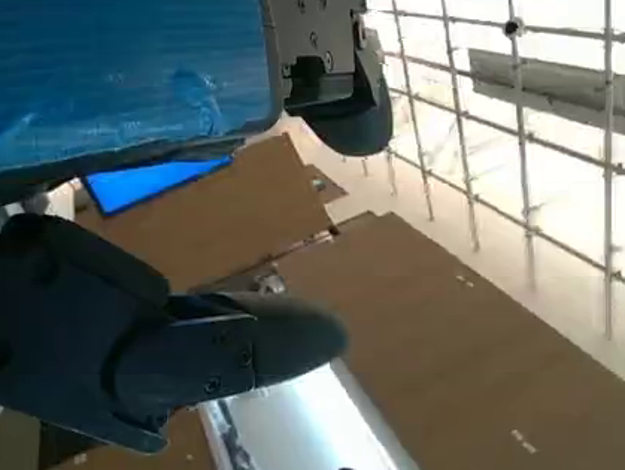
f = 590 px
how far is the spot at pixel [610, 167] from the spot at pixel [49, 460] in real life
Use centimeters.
About 296 centimeters
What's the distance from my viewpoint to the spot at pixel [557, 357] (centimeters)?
About 254 centimeters
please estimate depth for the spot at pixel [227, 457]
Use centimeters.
About 258 centimeters
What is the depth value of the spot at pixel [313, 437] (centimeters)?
About 285 centimeters
